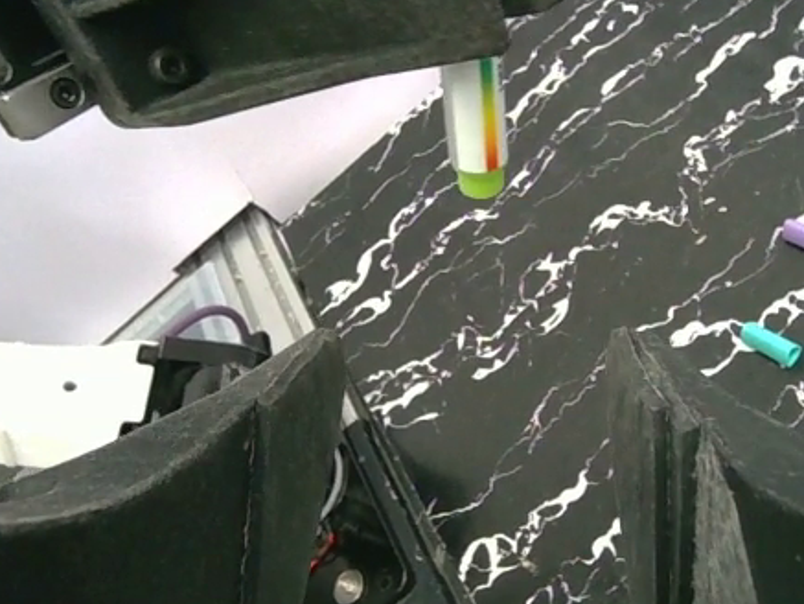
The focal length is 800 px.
Input: If the gripper swept sideways toward the teal pen cap @ column 762, row 341, which of its sides, right or left, would the gripper reach first, as seen from the camera?
Output: left
Input: If a wipe transition reveals the image starting from the right edge, is the gripper revealed after or before the purple pen cap @ column 801, row 234?
Output: after
Input: Measuring in pixels up from the bottom edge of the photo, is the teal pen cap @ column 762, row 341 at a lesser height than the purple pen cap @ column 801, row 234?
Output: yes
